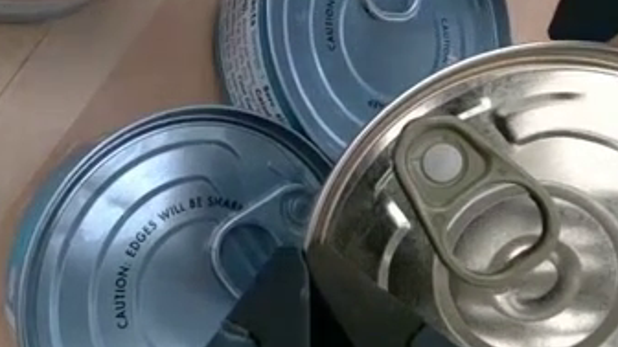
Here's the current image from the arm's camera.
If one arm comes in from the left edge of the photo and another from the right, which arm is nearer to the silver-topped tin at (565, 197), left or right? Right
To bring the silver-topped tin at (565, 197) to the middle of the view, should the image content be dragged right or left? Left
